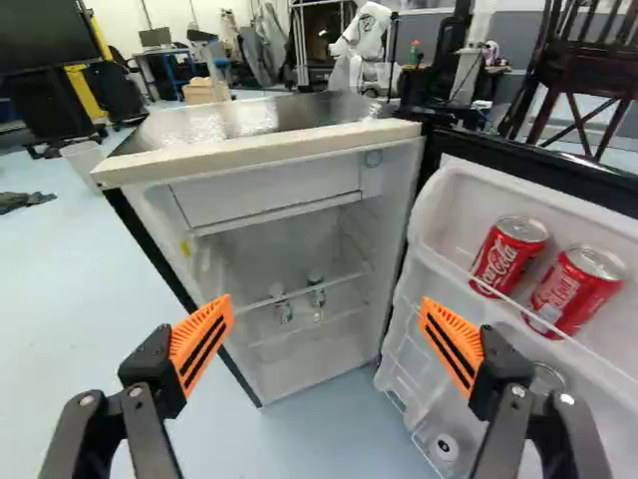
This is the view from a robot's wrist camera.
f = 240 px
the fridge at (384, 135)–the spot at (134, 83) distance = 510 cm
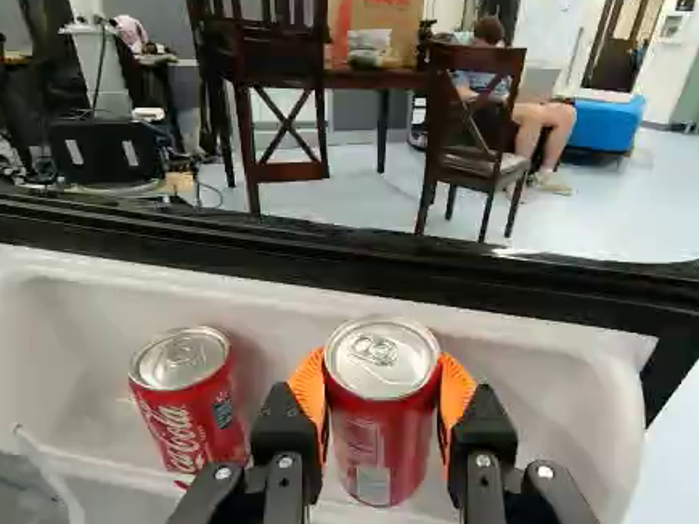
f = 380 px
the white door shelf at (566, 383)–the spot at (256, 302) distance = 18 cm
